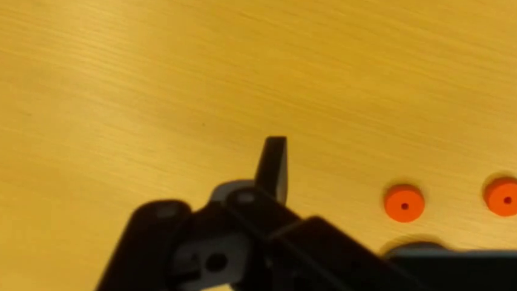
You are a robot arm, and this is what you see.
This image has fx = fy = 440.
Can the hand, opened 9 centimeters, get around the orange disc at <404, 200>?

yes

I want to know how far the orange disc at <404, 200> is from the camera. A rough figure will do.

It's 41 centimeters away.

